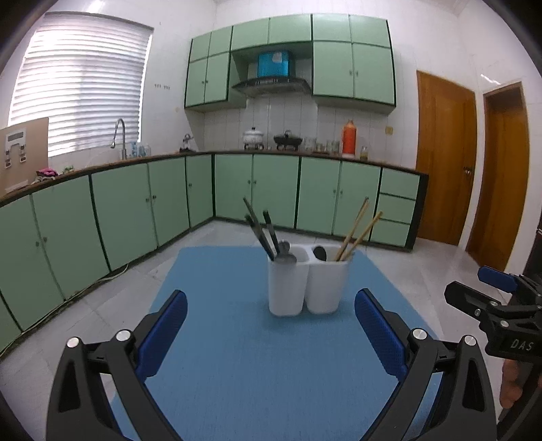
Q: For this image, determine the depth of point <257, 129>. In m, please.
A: 2.357 metres
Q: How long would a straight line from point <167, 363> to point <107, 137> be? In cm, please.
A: 193.7 centimetres
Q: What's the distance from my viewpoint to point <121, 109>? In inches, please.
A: 53.6 inches
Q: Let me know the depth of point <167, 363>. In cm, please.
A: 23.6 centimetres
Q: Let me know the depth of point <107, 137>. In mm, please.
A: 1315 millimetres
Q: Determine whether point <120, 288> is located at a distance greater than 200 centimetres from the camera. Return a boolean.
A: false
